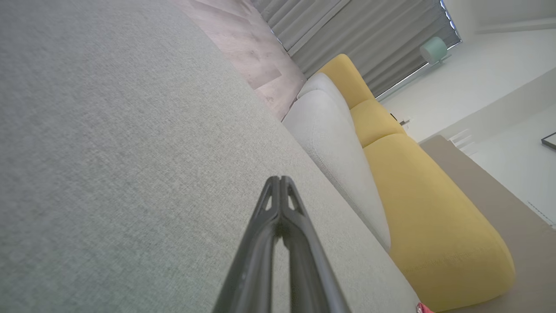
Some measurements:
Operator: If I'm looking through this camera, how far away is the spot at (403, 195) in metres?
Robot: I'd say 1.018 m.
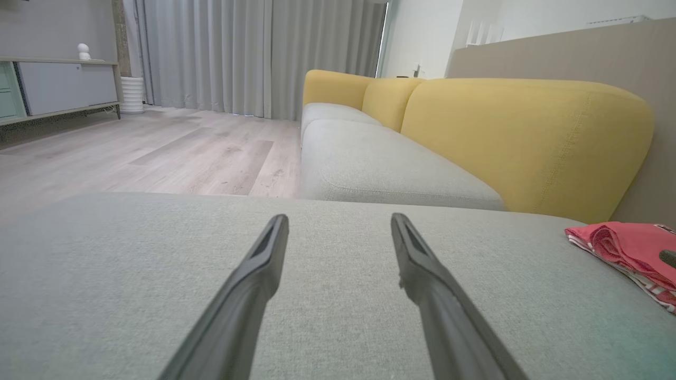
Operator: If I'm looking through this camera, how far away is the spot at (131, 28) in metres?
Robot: I'd say 2.847 m.
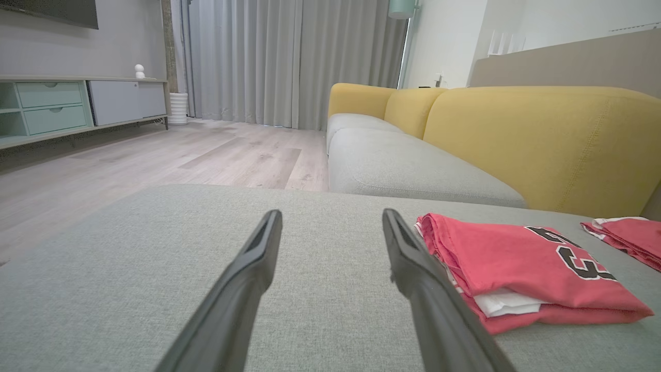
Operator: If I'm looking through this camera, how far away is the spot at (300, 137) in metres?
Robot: I'd say 3.042 m.
